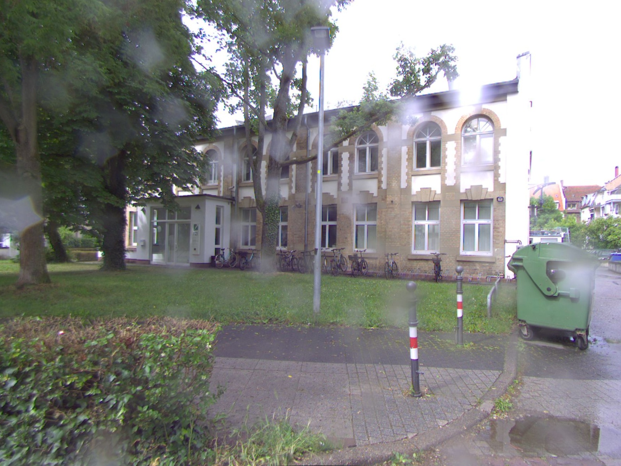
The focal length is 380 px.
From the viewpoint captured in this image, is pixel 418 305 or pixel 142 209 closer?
pixel 418 305

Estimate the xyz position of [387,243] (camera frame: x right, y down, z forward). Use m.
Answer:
(3.56, 0.45, 17.53)

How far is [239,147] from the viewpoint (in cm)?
2218

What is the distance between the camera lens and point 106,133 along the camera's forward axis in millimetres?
13389

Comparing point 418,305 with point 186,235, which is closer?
point 418,305

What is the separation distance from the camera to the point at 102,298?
25.0 ft

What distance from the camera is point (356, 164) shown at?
62.7 ft

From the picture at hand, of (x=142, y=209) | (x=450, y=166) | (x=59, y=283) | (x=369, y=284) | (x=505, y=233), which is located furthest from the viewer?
(x=142, y=209)

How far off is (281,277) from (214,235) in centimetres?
1427

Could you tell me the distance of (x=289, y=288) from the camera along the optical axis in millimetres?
9408

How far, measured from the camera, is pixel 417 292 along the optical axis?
875 centimetres

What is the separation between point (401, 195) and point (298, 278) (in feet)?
26.0

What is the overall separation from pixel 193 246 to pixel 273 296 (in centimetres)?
1371

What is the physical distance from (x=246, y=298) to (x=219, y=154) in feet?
54.7

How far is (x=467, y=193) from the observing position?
627 inches

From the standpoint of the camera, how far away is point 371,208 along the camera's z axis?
62.0 ft

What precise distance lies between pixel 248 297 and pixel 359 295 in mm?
2320

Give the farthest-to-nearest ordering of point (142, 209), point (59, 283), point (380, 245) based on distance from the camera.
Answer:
1. point (142, 209)
2. point (380, 245)
3. point (59, 283)

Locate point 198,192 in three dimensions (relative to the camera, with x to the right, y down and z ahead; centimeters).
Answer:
(-597, -209, 2052)

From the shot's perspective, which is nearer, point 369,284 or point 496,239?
point 369,284

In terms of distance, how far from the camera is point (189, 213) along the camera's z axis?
2099 centimetres

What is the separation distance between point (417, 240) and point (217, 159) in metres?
12.7

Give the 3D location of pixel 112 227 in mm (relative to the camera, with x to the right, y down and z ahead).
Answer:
(-8055, -200, 15831)
